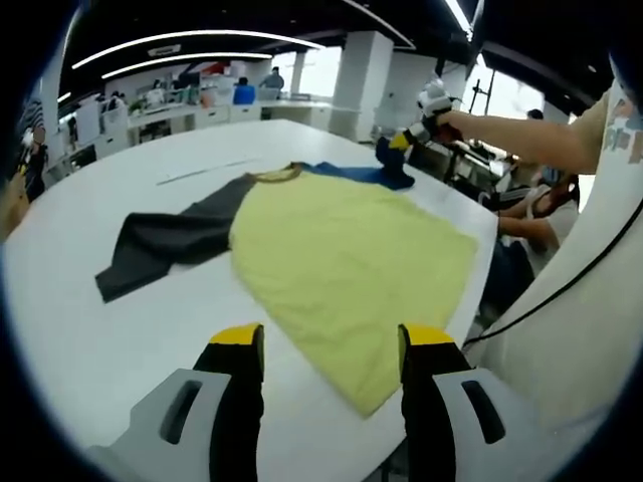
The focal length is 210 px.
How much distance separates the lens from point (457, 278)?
0.27 m

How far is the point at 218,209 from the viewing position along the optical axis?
29.6cm

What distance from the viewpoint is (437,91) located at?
13.41 inches

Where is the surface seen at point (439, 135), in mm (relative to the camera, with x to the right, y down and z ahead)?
(244, -230, 391)

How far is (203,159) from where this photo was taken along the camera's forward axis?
46.8 cm

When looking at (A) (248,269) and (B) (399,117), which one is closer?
(A) (248,269)

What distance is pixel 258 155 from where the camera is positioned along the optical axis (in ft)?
1.72

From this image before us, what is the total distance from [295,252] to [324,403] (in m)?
0.17

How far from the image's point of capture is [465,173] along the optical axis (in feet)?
5.57

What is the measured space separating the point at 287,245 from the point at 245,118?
7.701ft

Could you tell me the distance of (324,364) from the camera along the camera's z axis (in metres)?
0.16

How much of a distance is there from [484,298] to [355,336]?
85.6 cm

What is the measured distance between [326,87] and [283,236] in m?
5.03

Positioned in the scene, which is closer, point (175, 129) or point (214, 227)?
point (214, 227)

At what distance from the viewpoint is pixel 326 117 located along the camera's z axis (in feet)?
9.10

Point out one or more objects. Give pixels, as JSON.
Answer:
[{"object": "white table", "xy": [89, 330]}]

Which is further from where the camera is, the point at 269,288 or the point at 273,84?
the point at 273,84

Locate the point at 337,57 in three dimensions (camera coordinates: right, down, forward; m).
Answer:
(0.157, -4.144, 3.609)
